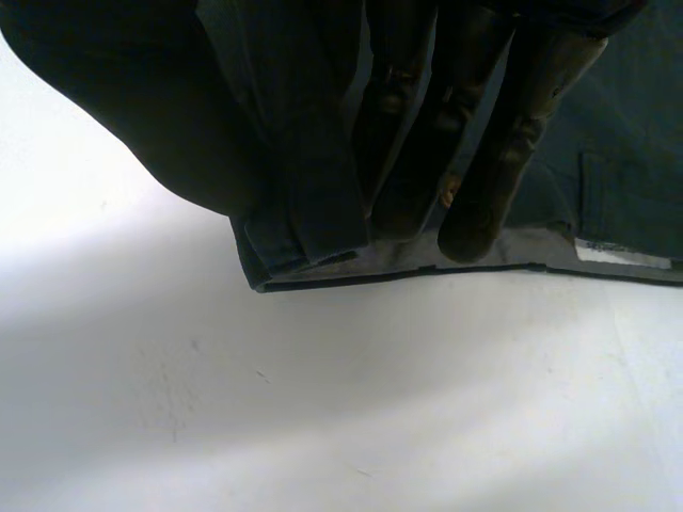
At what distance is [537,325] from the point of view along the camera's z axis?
0.232 meters

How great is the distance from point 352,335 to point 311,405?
3.9 centimetres

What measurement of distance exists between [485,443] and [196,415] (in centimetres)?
14.4

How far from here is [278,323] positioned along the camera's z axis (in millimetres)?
206

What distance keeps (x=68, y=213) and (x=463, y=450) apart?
0.228 m

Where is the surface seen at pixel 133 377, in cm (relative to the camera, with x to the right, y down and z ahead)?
(-9.3, 5.7, 19.0)

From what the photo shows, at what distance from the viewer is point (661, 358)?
0.246 metres

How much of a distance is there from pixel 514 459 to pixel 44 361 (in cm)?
23.2

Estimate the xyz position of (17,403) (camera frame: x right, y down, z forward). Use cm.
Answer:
(-13.8, 6.5, 17.9)

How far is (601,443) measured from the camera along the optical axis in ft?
0.748

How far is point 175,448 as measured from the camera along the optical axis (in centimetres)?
18.6

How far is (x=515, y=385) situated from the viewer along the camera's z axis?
224 mm

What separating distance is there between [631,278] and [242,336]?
8.82 inches

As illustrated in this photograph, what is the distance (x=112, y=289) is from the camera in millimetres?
197

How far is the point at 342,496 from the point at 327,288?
9.7 cm

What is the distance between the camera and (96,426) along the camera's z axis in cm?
18.2

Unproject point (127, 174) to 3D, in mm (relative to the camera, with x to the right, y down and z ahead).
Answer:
(-106, -39, 211)

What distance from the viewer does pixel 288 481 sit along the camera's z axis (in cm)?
19.0
